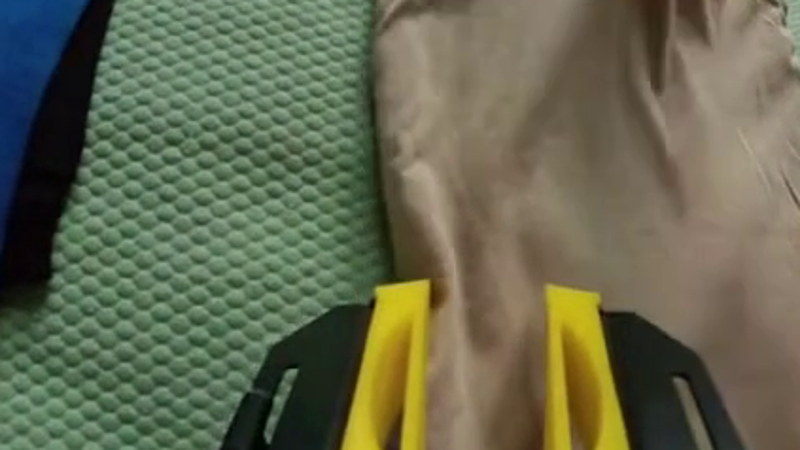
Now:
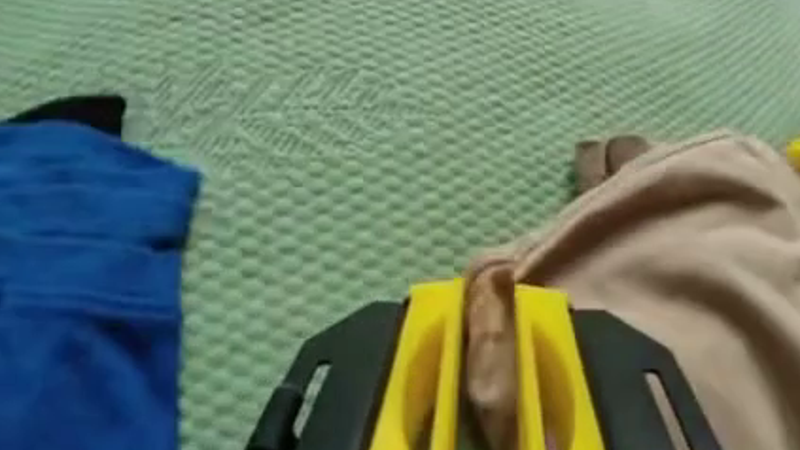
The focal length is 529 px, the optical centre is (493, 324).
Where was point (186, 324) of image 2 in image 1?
out of view
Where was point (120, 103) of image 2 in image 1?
out of view
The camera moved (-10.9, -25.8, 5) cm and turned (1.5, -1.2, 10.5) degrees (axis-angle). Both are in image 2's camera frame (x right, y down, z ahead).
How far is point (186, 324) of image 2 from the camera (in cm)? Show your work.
Same point in image 1: out of view, so can't triangulate
Depth by eye ≈ 17.8 cm
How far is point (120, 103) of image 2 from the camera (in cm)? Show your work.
Same point in image 1: out of view, so can't triangulate
Depth by eye ≈ 18.3 cm
